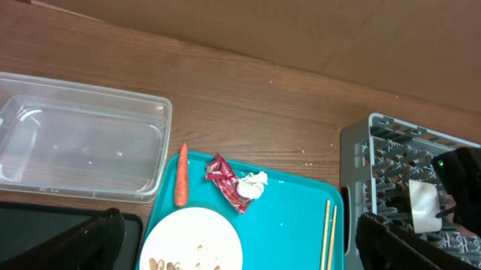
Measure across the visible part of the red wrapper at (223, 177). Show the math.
True span ≈ 12.0 cm
Opposite edges: (209, 163), (249, 203)
Span in the image = √((249 − 209)² + (203 − 163)²) = 57 px
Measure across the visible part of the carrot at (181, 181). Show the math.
True span ≈ 11.8 cm
Opposite edges: (181, 148), (181, 206)
Span in the image = 206 − 148 = 58 px
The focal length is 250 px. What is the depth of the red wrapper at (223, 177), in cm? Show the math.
Depth = focal length × true span ÷ span in the image = 250 × 12.0 ÷ 57 = 52.6 cm
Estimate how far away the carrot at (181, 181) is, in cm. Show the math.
Depth = focal length × true span ÷ span in the image = 250 × 11.8 ÷ 58 = 50.9 cm
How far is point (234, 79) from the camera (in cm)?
64.5
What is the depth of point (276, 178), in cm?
56.6
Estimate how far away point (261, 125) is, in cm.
61.3
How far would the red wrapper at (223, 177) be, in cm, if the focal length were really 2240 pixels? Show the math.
Depth = focal length × true span ÷ span in the image = 2240 × 12.0 ÷ 57 = 471.6 cm
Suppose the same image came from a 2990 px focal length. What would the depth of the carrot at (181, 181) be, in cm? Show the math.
Depth = focal length × true span ÷ span in the image = 2990 × 11.8 ÷ 58 = 608.3 cm
